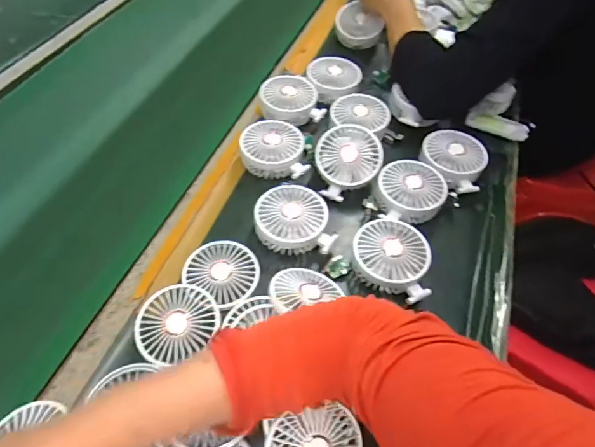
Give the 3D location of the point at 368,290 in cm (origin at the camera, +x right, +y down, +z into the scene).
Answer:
(8.4, 7.8, 48.4)

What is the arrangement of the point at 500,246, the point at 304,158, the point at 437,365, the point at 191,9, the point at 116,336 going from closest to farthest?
the point at 437,365 < the point at 116,336 < the point at 500,246 < the point at 304,158 < the point at 191,9

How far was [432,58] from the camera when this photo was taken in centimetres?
62.5

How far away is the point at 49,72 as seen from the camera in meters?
0.692

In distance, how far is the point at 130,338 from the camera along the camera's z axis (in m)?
0.432

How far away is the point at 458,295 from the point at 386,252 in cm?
9.8

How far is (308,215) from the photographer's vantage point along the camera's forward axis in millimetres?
497

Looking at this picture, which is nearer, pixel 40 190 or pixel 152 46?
pixel 40 190

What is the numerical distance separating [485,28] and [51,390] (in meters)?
0.696

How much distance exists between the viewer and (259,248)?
20.21 inches

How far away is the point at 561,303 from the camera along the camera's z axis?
0.792 meters

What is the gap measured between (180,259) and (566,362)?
0.656 meters

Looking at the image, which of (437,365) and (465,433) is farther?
(437,365)

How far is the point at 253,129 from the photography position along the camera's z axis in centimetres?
57.4

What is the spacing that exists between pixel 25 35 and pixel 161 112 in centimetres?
31.3

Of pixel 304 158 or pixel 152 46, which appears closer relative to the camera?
pixel 304 158

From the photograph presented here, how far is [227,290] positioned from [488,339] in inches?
11.65

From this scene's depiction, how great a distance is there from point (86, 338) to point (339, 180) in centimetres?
35.2

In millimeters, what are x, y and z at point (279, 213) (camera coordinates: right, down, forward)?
(-21, -11, 497)

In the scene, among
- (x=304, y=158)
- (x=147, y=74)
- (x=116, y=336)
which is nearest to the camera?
(x=116, y=336)

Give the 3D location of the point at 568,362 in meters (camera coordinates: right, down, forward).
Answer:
(0.458, 0.234, 0.695)

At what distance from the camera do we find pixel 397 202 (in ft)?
1.691

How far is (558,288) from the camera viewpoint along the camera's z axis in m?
0.797
